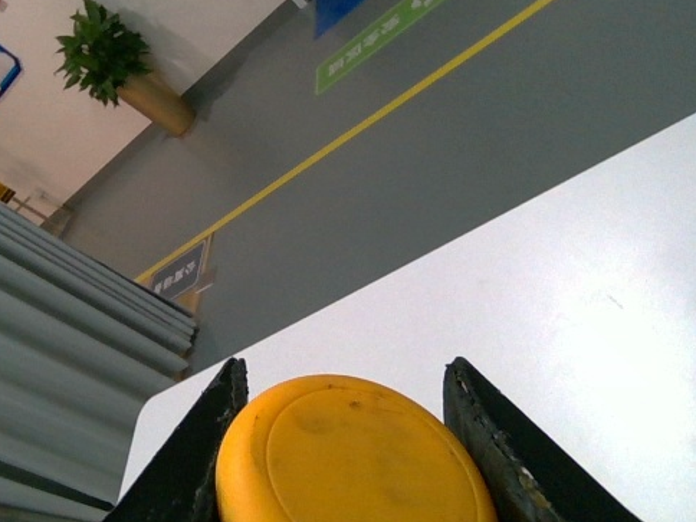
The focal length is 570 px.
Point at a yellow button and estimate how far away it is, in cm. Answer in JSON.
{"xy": [348, 488], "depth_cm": 7.0}
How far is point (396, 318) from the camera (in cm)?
53.6
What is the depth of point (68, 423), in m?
1.78
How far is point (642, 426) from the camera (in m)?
0.34
